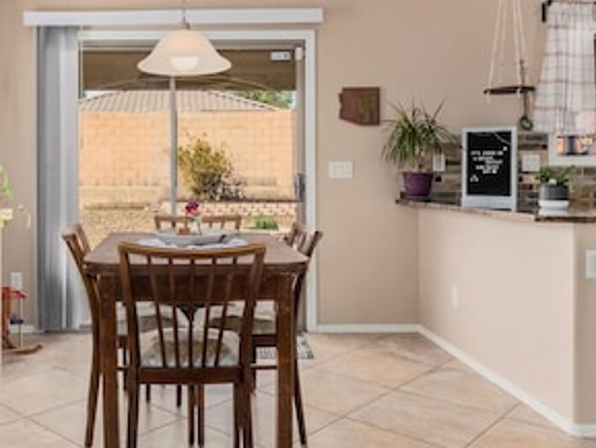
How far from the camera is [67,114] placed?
3.96 meters

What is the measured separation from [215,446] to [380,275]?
2162mm

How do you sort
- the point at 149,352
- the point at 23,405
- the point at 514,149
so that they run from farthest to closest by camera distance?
the point at 514,149 → the point at 23,405 → the point at 149,352

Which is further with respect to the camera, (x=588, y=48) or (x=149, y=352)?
(x=588, y=48)

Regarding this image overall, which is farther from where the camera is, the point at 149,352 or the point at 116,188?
the point at 116,188

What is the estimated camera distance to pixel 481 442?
278 centimetres

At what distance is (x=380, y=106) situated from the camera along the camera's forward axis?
4.32 metres

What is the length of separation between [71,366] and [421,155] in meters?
2.58

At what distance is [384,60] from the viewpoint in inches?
170

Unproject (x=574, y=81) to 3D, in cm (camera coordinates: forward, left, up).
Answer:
(444, -176, 95)

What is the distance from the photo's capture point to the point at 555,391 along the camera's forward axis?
3.07 metres

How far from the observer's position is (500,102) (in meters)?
4.45

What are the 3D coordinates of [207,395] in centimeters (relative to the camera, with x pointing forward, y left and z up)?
(309, 46, -83)

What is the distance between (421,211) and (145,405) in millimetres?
2327

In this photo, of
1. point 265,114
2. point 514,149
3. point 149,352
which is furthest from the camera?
point 265,114

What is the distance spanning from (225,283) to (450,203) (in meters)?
2.43

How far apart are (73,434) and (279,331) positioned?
1.04m

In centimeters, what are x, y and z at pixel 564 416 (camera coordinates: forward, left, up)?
(301, -110, -81)

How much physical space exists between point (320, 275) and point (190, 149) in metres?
1.26

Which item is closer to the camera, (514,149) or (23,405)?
(23,405)

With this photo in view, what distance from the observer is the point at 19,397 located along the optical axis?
115 inches

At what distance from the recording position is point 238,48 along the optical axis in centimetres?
426

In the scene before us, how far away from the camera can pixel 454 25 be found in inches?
172
